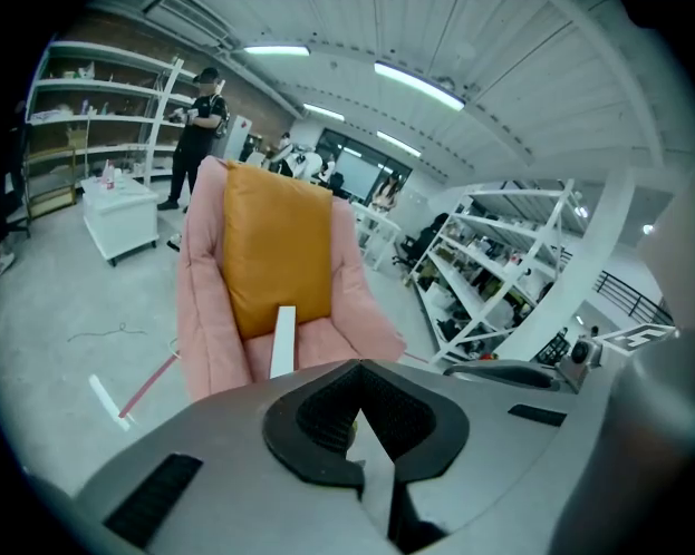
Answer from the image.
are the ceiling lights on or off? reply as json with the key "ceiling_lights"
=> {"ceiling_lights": "on"}
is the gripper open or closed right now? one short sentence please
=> the gripper looks slightly open, with a gap between its dark fingertips.
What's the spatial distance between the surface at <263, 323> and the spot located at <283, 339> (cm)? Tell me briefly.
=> They're about 13.0 cm apart.
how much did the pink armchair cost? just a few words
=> can't tell from the photo
